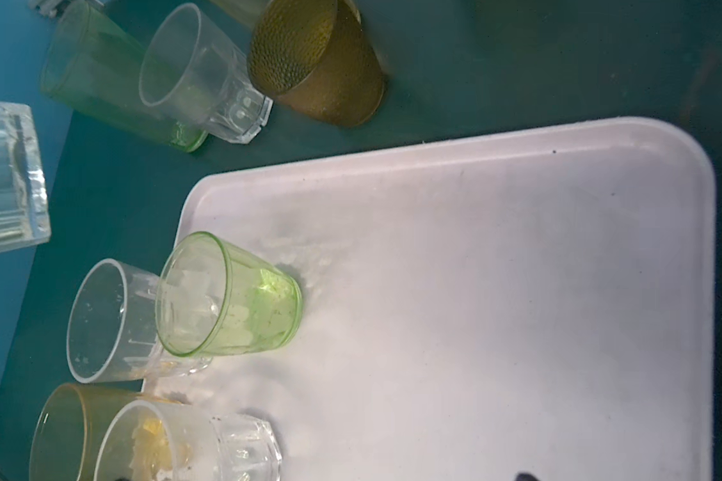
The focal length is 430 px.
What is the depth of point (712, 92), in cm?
19.2
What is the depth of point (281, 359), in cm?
31.2
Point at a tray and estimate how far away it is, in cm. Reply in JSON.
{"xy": [501, 266], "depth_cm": 23.1}
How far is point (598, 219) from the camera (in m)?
0.207
